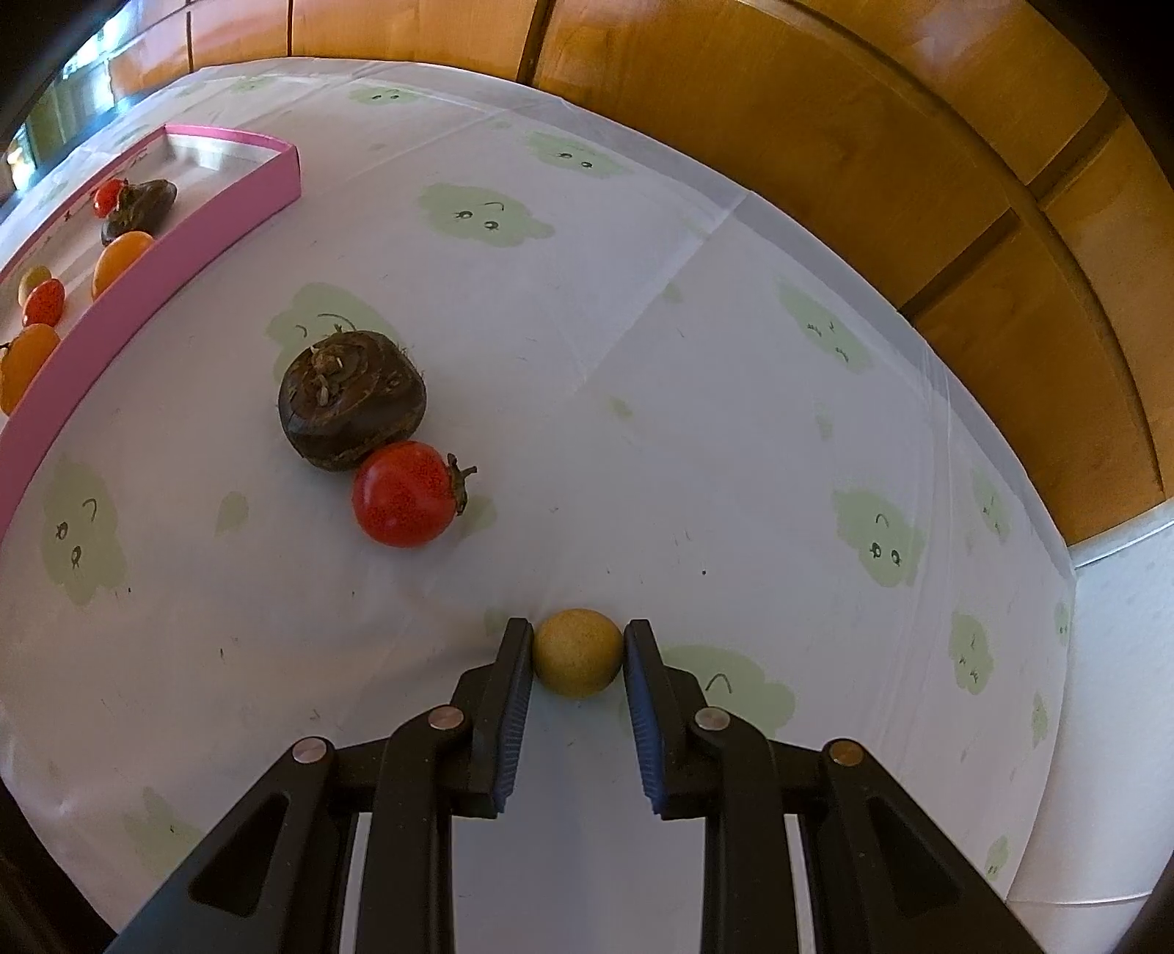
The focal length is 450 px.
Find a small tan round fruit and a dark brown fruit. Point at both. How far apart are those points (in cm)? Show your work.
Small tan round fruit: at (577, 643), depth ≈ 10.8 cm
Dark brown fruit: at (352, 395), depth ≈ 10.7 cm
Gap in the image plane ≈ 8.8 cm
Depth gap = 10.8 − 10.7 = 0.1 cm
Total distance = √(gap in the image plane² + depth gap²) = √(8.8² + 0.1²) = 8.8 cm
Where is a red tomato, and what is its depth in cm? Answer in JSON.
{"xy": [409, 494], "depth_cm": 10.7}
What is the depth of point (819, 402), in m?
0.189
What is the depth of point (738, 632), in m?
0.140
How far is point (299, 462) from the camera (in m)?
0.118
